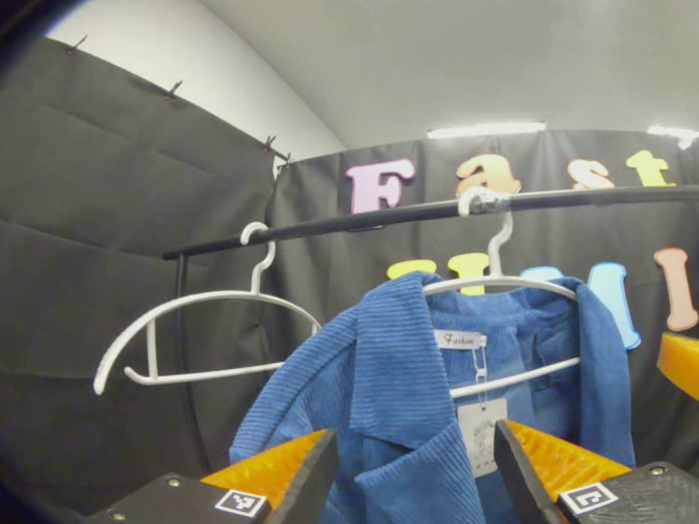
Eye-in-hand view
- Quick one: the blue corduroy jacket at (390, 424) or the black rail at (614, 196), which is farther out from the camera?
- The black rail.
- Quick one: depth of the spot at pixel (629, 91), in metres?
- Roughly 1.481 metres.
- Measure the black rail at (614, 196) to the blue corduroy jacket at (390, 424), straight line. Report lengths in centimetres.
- Roughly 29.3 centimetres.
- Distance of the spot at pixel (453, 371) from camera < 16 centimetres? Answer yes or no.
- No.
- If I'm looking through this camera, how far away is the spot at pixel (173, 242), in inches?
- Roughly 38.0 inches.
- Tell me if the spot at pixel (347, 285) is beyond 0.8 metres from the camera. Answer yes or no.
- Yes.
